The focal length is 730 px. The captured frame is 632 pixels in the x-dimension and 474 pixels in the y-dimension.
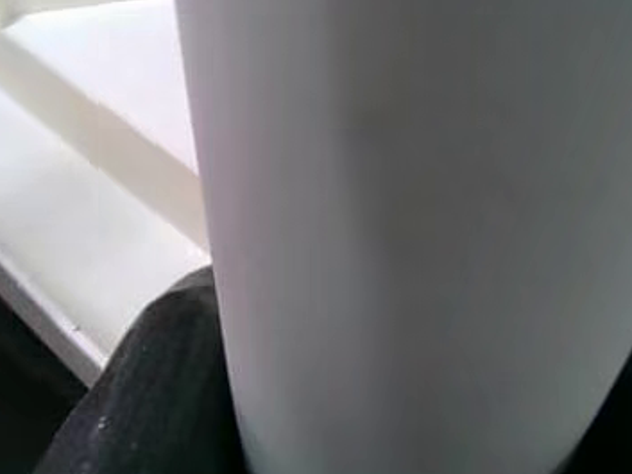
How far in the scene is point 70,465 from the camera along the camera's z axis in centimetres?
5.8

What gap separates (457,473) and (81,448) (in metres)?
0.030

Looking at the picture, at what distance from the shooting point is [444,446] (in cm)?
5.7

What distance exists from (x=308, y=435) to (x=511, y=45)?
35 millimetres

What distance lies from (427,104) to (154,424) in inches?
1.30

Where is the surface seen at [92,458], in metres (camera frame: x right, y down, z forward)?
(-0.017, 0.017, 0.057)

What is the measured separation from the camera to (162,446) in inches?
2.28

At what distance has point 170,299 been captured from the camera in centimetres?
7.0

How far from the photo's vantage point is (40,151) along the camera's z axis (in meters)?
0.205

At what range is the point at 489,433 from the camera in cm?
5.7

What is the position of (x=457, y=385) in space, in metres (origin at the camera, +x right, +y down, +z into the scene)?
(0.010, 0.011, 0.054)

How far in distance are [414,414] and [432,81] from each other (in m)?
0.025

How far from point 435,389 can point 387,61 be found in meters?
0.024

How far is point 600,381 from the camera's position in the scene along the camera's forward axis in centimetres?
5.8

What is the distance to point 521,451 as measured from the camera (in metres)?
0.059

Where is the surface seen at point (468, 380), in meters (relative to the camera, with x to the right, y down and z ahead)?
(0.011, 0.010, 0.054)

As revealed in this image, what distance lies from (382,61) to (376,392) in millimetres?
25

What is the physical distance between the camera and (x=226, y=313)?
0.062m
